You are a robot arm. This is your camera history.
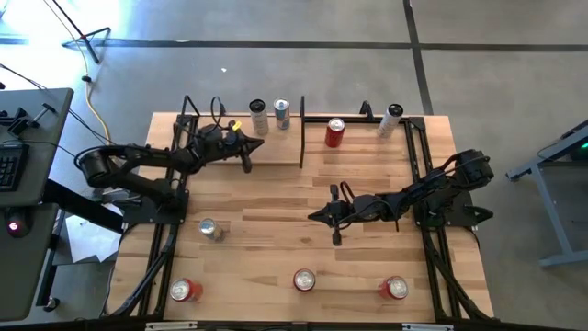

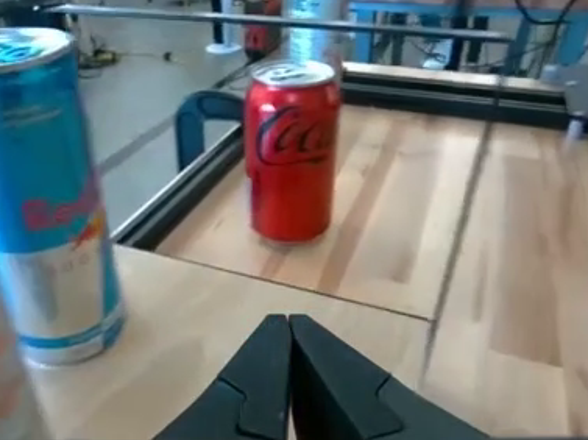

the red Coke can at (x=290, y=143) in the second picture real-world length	12.7 centimetres
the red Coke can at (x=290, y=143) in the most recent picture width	6.3 centimetres
